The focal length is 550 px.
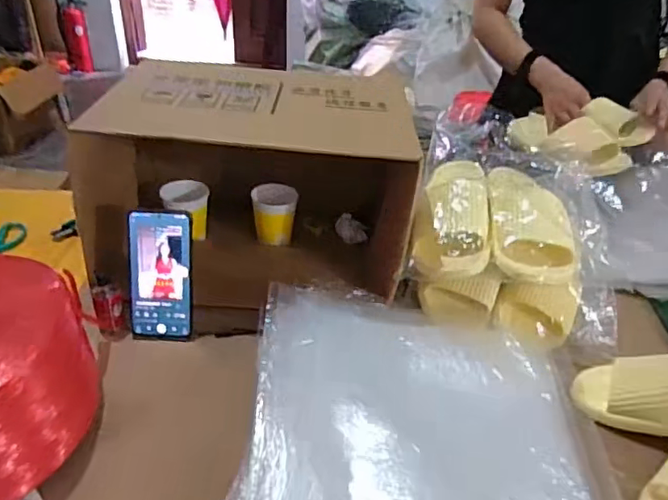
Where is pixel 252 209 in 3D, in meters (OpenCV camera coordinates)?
(-0.124, -0.063, 0.850)

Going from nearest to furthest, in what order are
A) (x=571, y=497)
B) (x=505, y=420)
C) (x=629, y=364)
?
1. (x=571, y=497)
2. (x=505, y=420)
3. (x=629, y=364)

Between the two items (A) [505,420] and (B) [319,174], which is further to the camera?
(B) [319,174]

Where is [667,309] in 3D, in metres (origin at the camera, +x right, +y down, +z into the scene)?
(0.503, 0.089, 0.835)

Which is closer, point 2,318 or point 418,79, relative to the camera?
point 2,318

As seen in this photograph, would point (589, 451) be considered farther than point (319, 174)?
No

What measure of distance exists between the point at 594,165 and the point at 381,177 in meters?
0.407

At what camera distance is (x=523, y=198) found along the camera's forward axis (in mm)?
704

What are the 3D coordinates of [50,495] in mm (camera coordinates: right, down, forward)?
(-262, 227, 512)

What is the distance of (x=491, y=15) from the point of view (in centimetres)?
114.0

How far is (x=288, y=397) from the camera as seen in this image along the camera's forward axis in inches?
22.43

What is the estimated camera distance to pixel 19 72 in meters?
2.495

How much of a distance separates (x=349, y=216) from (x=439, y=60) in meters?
1.971

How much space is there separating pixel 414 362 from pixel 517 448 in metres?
0.142

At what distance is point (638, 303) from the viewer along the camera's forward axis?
79.3 cm

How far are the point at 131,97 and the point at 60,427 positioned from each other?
1.297ft

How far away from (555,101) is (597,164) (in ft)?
0.565

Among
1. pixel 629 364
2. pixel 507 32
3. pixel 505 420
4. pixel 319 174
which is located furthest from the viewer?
pixel 507 32

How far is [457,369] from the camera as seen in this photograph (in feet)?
2.088

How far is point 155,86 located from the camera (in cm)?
73.0

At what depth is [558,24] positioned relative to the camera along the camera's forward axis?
4.071 ft

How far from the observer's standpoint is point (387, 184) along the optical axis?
868 mm

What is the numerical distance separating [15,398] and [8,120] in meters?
2.441
